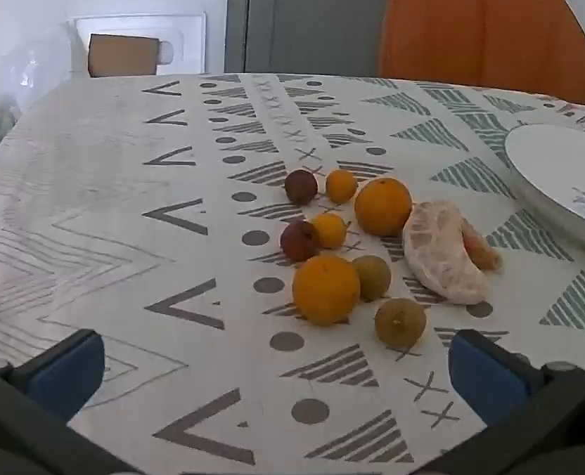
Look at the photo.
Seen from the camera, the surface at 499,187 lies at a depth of 43 centimeters.
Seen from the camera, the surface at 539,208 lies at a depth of 38 centimeters.
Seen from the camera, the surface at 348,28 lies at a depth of 174 centimeters.
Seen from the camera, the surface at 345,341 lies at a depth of 28 centimeters.
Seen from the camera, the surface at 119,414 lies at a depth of 23 centimeters.
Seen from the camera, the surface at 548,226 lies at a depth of 39 centimeters.
